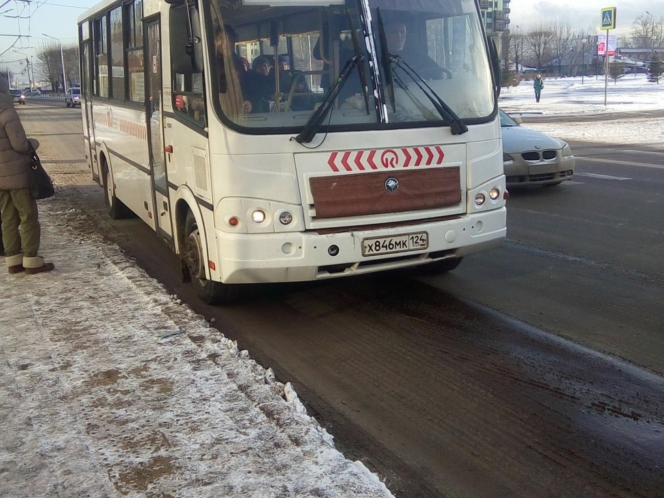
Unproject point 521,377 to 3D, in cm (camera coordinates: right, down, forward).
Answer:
(118, 80, 475)

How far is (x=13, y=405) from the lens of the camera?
4553mm

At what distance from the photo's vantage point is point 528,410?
169 inches

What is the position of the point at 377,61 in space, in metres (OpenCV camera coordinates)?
(0.35, -1.42, 5.74)

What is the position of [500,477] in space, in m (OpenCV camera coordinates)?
(0.80, 1.08, 3.62)

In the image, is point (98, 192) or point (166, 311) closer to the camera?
point (166, 311)

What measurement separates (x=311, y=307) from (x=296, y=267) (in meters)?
0.96

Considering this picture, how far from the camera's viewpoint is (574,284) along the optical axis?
6.79 metres

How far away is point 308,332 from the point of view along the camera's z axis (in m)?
5.82

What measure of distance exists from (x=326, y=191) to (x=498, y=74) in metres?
1.92

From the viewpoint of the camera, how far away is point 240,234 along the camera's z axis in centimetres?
552

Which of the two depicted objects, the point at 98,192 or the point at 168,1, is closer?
the point at 168,1

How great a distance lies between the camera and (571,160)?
12.5 m

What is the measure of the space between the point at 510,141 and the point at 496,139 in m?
6.57

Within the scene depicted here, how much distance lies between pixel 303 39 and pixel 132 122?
136 inches

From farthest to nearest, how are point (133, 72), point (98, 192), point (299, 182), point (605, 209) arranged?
point (98, 192)
point (605, 209)
point (133, 72)
point (299, 182)

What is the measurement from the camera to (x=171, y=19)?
5.79 m

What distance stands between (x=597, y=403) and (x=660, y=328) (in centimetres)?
154

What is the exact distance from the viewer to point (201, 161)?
5.86 metres

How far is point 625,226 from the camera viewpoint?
9262mm

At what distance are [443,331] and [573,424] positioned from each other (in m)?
1.69

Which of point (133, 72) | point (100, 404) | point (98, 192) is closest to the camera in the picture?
point (100, 404)

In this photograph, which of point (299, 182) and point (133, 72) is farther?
point (133, 72)
